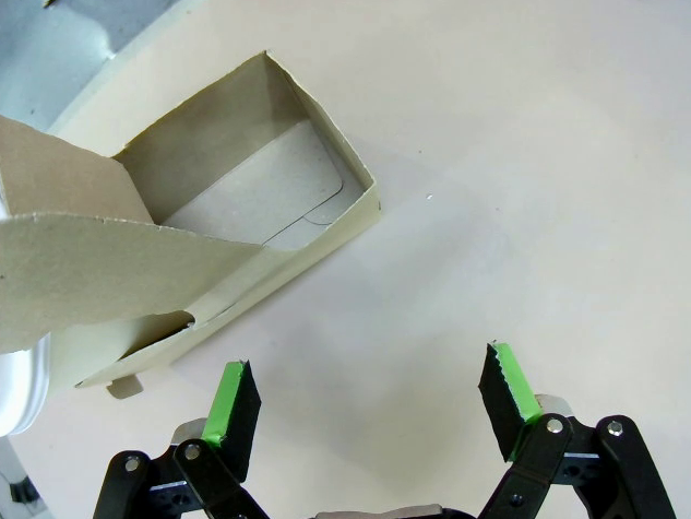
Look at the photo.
What's the distance from my viewpoint to the empty carrier at pixel <259, 204>? Answer in a sentence. I'd estimate 25.6 cm.
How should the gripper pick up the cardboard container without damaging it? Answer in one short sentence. Grip one of its thin cardboard walls gently so that it doesn't get crushed.
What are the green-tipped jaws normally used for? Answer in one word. Gripping
What distance is point <497, 91> from the camera at? Tell me briefly. Depth: 23.9 cm.
Give me the difference in range between point <242, 142> and point <258, 63>, the first being farther. Tell me briefly. Looks like 5.1 cm.
Need to know the nearer one: point <245, 462> or the table at pixel <522, 161>. Answer in a sentence. Point <245, 462> is closer.
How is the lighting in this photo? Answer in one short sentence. The scene is brightly lit, with only soft shadows on the pale surface.
